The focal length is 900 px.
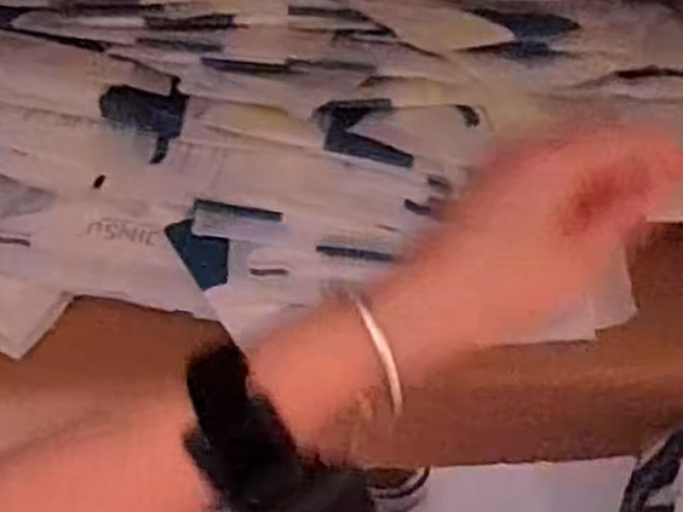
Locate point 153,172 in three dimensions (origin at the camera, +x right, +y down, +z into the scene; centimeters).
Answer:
(-10.7, -4.7, 51.5)

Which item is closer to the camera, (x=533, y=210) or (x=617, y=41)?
(x=533, y=210)

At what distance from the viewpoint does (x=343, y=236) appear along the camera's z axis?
49.6 centimetres

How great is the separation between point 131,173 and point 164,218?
3.2 centimetres

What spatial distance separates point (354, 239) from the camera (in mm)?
496

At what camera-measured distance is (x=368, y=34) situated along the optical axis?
1.686ft

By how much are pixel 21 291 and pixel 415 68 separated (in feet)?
0.825

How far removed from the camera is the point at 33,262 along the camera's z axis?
1.653 ft

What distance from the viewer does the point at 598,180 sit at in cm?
35.7

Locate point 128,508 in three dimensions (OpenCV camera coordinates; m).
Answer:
(-0.091, 0.108, 0.373)

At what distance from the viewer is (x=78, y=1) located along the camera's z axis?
514 millimetres

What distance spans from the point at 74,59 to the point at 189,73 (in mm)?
65

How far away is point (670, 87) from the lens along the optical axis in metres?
0.516

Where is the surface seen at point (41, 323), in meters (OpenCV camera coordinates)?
(-0.166, 0.038, 0.491)

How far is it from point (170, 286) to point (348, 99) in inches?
5.58

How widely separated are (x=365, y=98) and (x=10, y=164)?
20.0 centimetres

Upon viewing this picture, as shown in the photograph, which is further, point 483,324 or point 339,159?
point 339,159

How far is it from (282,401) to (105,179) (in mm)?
232

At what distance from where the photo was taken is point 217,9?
51.6 cm

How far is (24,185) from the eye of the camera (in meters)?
0.527

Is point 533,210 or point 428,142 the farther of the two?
point 428,142
